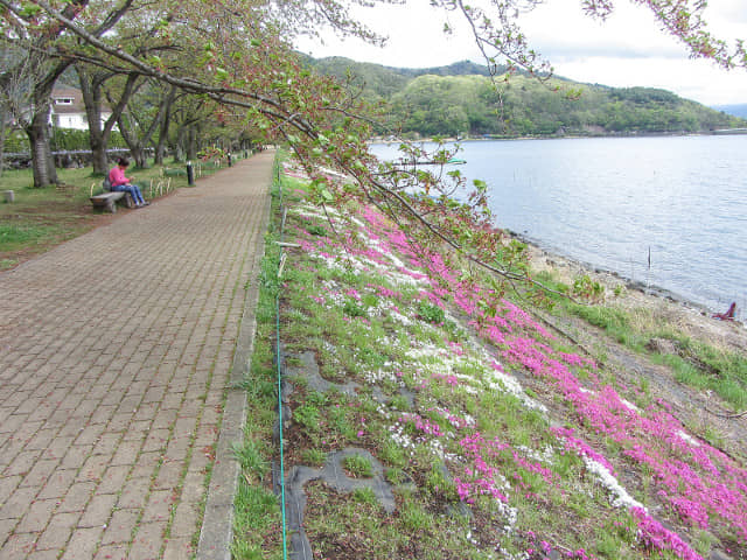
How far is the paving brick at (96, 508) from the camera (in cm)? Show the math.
Endpoints: (80, 525), (117, 495)
Real span ≈ 33.6 cm
Span in the image = √((117 - 80)² + (525 - 495)²) = 48 px
Focal length ≈ 490 px
Distance = focal length × real span / span in the image = 490 × 33.6 / 48 = 343.0 cm
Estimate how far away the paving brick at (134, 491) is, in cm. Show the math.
Endpoints: (118, 506), (149, 480)
Real span ≈ 30.3 cm
Span in the image = √((149 - 118)² + (506 - 480)²) = 40 px
Distance = focal length × real span / span in the image = 490 × 30.3 / 40 = 371.2 cm
